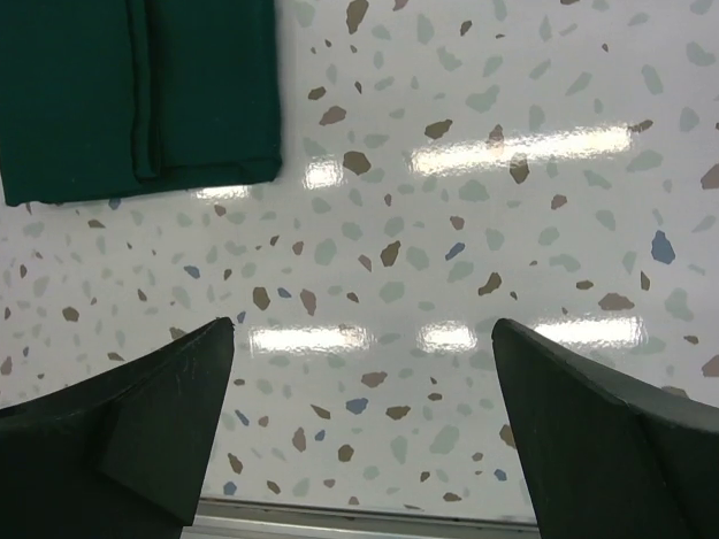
**Camera-wise, pixel [211, 21] or pixel [551, 54], which is closer?**
Weighing pixel [211, 21] against pixel [551, 54] for camera distance, the nearer is pixel [551, 54].

**Camera-wise, pixel [471, 193] or pixel [113, 322], which is closer?**
Weighing pixel [471, 193] against pixel [113, 322] for camera distance, the nearer is pixel [471, 193].

**Camera-wise, pixel [53, 49] or pixel [506, 164], which is closer?**
Weighing pixel [53, 49] against pixel [506, 164] for camera distance, the nearer is pixel [506, 164].

**What is the distance between the camera and pixel [422, 383]?**
From where the picture was taken, pixel [422, 383] is about 33.4 centimetres away.

**How far is pixel [471, 193] away from pixel [551, 54]?**
Going straight from pixel [471, 193] to pixel [551, 54] covers 10.0 centimetres.

